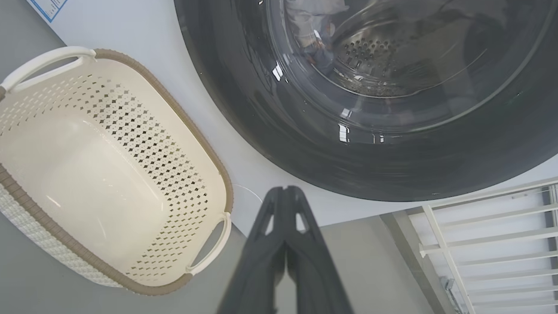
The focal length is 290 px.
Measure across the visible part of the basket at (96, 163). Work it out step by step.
Physical size: about 28.8 cm
Edge pixels: (12, 73), (197, 272)
Apparent size = sqrt((197 - 12)^2 + (272 - 73)^2) = 272 px
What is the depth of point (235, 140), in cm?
45.8
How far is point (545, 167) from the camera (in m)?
0.370
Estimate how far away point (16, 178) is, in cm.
34.8
